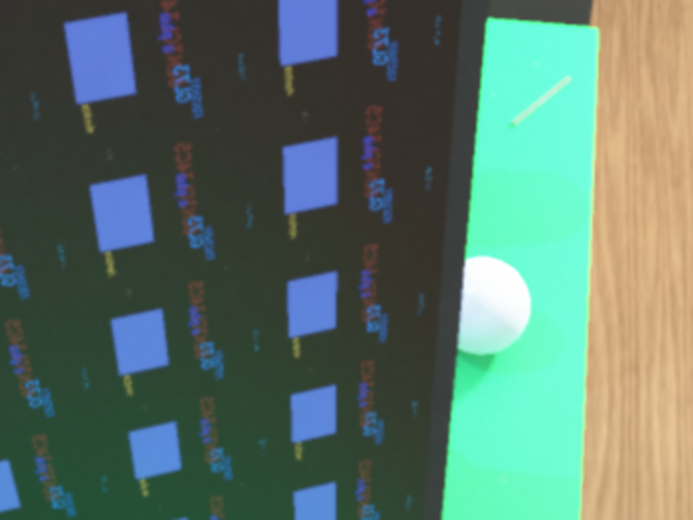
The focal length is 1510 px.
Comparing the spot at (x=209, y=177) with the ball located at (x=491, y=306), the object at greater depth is the ball located at (x=491, y=306).
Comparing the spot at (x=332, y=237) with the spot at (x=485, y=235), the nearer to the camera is the spot at (x=332, y=237).
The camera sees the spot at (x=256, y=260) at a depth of 19.6 in.
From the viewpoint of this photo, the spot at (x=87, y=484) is 21.8 in away.
